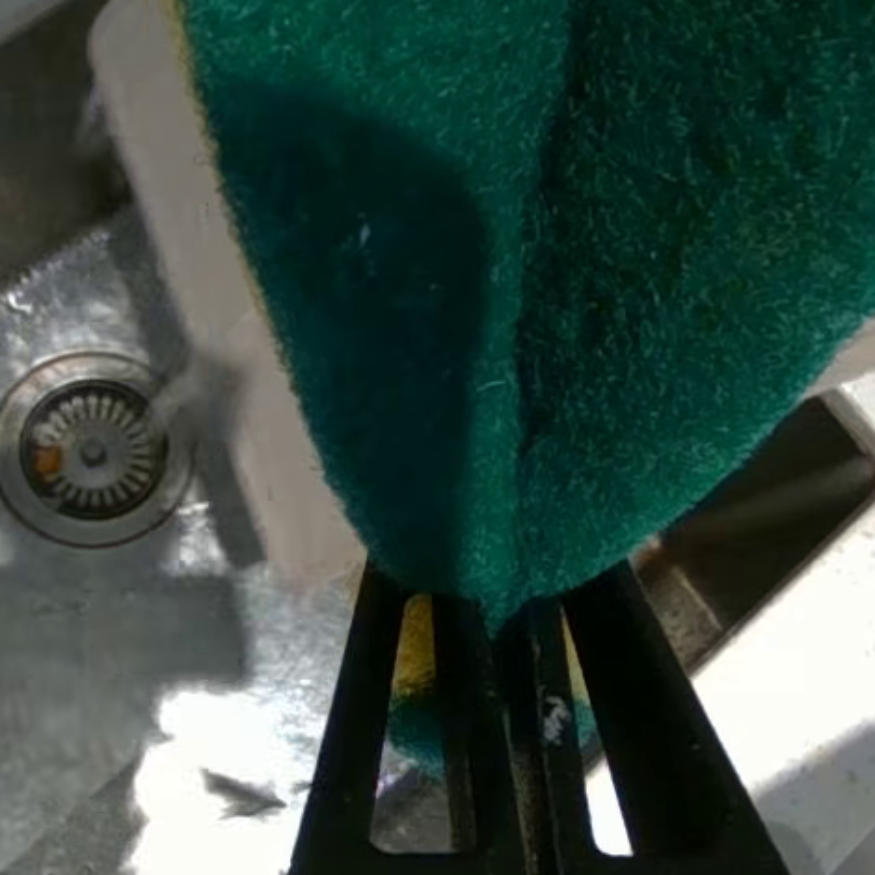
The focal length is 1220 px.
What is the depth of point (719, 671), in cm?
50.8
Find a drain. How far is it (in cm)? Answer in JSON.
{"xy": [86, 451], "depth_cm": 72.6}
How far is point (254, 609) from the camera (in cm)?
72.1
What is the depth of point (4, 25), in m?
0.525
